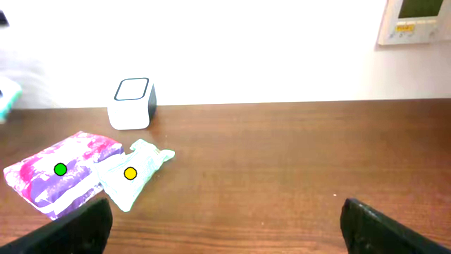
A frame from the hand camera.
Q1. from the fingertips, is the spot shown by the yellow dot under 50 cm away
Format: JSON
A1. {"estimate": true}

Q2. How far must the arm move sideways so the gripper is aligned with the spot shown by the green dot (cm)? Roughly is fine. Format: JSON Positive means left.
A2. {"left_cm": 23}

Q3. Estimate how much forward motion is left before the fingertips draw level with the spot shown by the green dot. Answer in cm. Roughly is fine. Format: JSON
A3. {"estimate_cm": 19}

